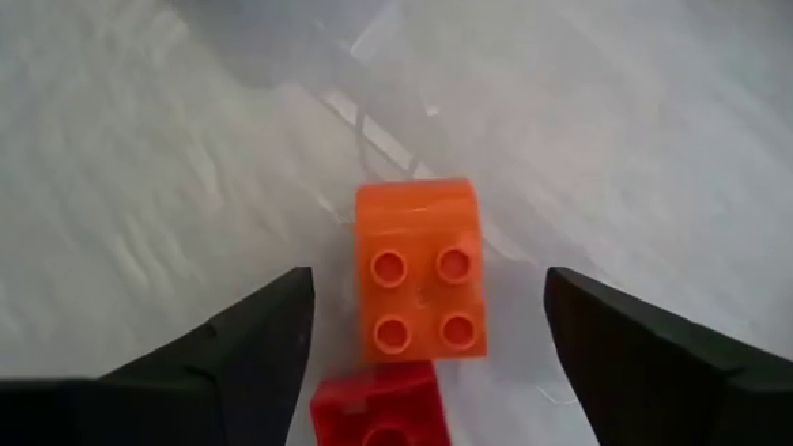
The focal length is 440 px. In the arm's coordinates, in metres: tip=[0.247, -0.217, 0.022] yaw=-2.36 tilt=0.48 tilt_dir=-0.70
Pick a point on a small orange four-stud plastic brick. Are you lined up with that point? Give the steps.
Small orange four-stud plastic brick: at (418, 219)
Where the gripper would land: (425, 291)
Error right in the image ≈ -0.001 m
Error up in the image ≈ 0.017 m
Image right, in the arm's axes = (cos(yaw), sin(yaw)) = (cos(-2.36), sin(-2.36)) = (-0.710, -0.704)
Image up, in the arm's axes = (-sin(yaw), cos(yaw)) = (0.704, -0.710)
Move = error right * image right + error up * image up = -0.001 * (-0.710, -0.704) + 0.017 * (0.704, -0.710) = (0.013, -0.011) m
Target = tip + move = (0.247, -0.217) + (0.013, -0.011) = (0.260, -0.228) m
Distance to move = sqrt(0.013^2 + (-0.011)^2) = 0.017 m
Lined up (within 0.02 m)? 0.017 < 0.02, so yes
